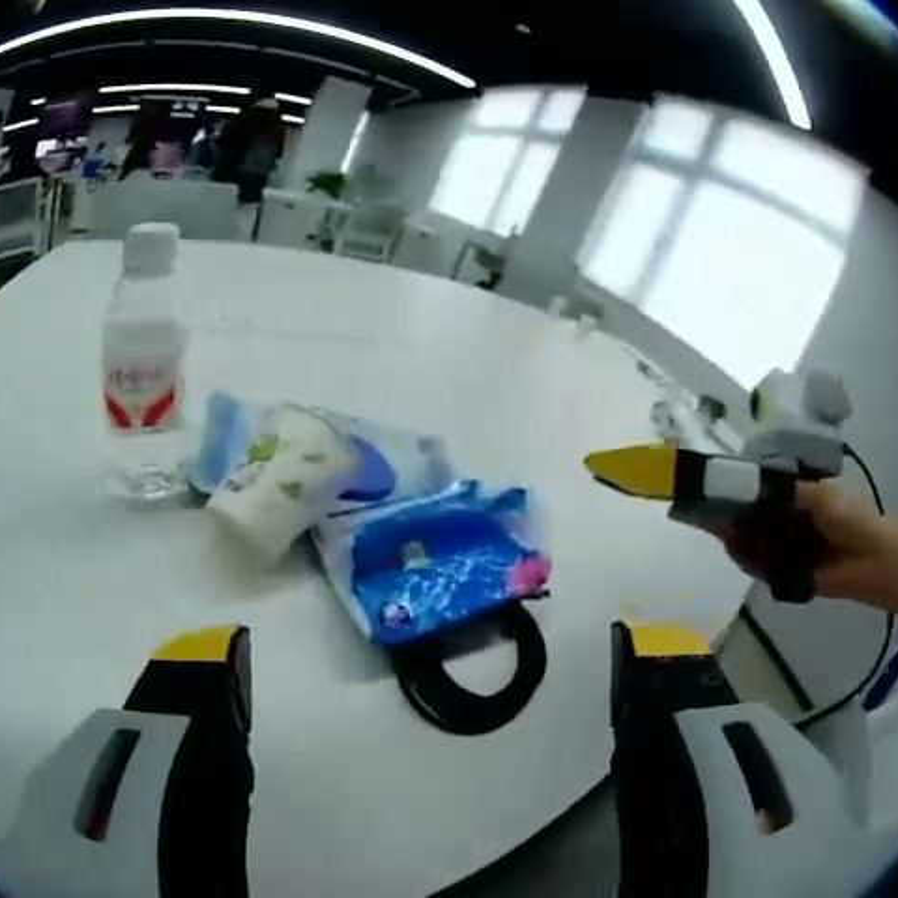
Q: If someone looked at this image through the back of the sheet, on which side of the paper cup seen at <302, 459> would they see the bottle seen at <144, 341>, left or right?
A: right
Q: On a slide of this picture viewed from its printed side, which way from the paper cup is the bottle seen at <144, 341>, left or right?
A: left
